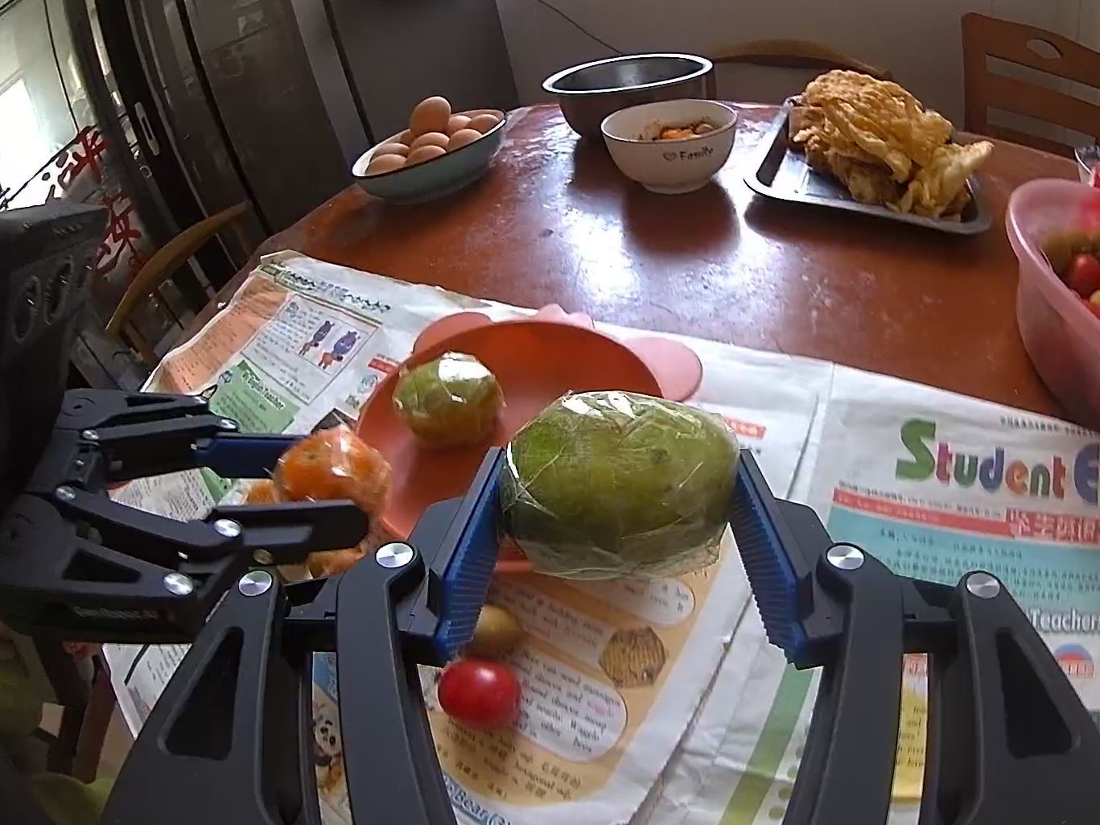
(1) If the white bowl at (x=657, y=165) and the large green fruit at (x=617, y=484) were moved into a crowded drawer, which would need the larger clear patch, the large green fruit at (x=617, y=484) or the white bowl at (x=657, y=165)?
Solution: the white bowl
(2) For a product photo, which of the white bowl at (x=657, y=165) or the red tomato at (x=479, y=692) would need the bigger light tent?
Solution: the white bowl
